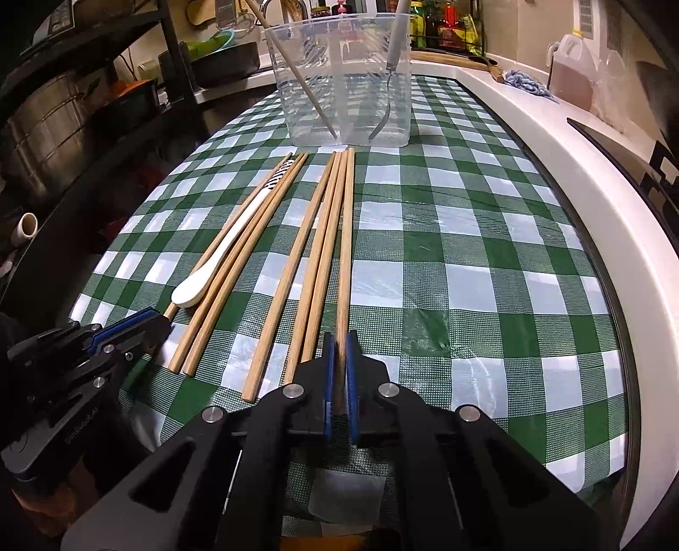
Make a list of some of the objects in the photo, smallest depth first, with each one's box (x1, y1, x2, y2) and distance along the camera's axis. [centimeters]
green checkered tablecloth: [71, 77, 627, 532], 14.4 cm
white spoon: [171, 160, 294, 308], 14.7 cm

